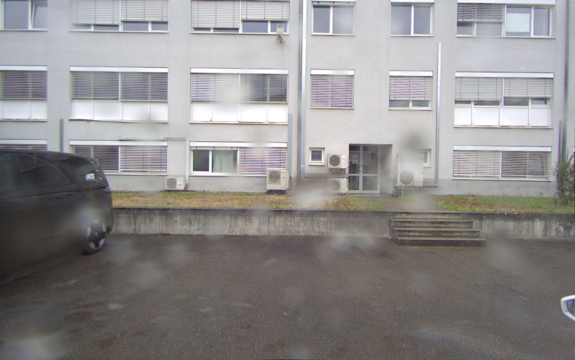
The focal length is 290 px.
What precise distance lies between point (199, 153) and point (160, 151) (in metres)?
3.23

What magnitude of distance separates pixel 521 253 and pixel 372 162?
351 inches

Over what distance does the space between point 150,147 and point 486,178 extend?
1484 centimetres

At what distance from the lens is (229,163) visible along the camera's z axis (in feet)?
43.5

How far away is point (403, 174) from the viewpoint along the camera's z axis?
12350mm

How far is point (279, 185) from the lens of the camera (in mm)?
12472

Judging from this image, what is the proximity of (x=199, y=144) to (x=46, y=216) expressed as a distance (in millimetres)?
8463

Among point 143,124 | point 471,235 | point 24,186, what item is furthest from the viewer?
point 143,124

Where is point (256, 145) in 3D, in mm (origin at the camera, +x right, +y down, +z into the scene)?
(-1454, -1524, 12938)

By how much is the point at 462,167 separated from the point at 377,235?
804 cm

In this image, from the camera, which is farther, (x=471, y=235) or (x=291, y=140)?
(x=291, y=140)

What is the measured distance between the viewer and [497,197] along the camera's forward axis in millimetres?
10601

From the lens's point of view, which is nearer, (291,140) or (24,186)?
(24,186)

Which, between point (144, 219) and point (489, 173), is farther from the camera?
point (489, 173)

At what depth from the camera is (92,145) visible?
15696 millimetres

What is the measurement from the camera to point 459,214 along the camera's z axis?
24.4 ft

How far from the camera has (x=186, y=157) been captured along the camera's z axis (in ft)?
42.1

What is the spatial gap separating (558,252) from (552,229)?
188cm

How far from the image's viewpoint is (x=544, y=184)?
13.0 m

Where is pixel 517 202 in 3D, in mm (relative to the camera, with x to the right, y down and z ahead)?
(7132, 598, 9213)

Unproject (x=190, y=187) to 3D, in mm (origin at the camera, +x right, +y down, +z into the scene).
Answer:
(-4360, 246, 12883)

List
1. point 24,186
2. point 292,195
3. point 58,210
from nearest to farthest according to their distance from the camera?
1. point 24,186
2. point 58,210
3. point 292,195

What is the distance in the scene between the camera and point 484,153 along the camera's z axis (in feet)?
42.8
